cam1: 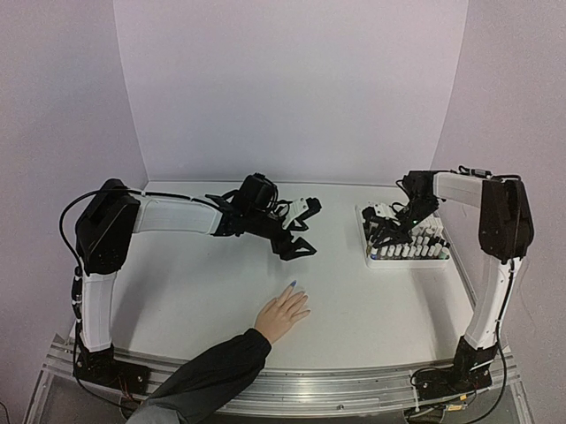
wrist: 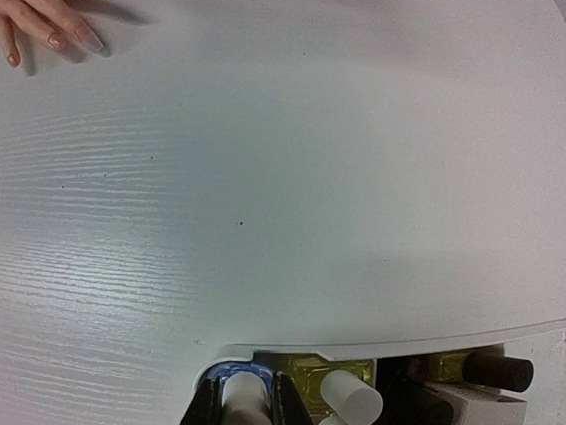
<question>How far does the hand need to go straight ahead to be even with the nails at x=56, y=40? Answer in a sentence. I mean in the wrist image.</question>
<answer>The remaining forward travel before the fingers are even with the nails at x=56, y=40 is 6.4 in.</answer>
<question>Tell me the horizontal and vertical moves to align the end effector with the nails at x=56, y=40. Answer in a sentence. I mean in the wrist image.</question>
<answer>Lining the jaws up with the nails at x=56, y=40 requires a translation of 5.0 in left and 4.4 in up.</answer>
